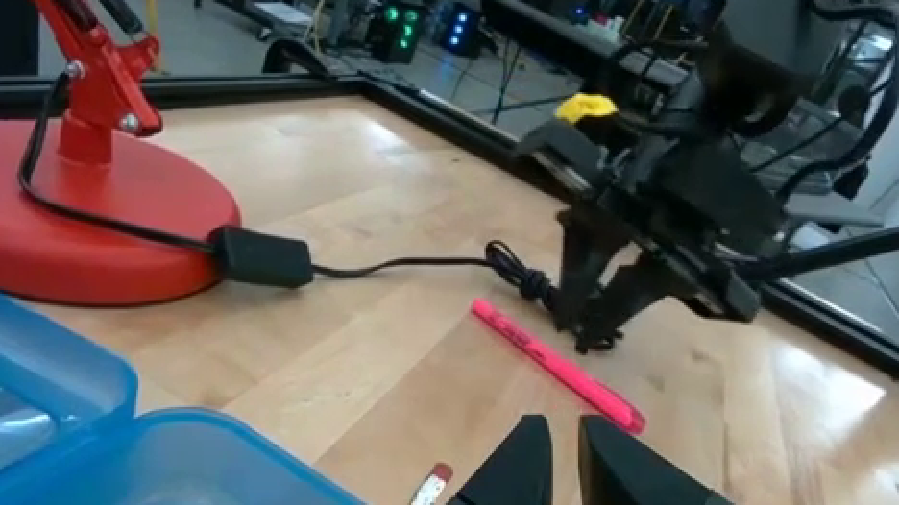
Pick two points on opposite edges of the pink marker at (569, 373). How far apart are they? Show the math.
Real span ≈ 14.0 cm
Opposite edges: (473, 301), (642, 428)
Span in the image = √((642 − 473)² + (428 − 301)²) = 211 px
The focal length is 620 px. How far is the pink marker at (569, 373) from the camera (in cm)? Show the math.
Distance from the camera = focal length × real span / span in the image = 620 × 14.0 / 211 = 41.1 cm
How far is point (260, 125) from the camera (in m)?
0.55
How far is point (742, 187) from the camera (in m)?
0.33
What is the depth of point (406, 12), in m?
4.32
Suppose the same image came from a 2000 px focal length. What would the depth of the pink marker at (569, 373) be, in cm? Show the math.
Distance from the camera = focal length × real span / span in the image = 2000 × 14.0 / 211 = 132.7 cm
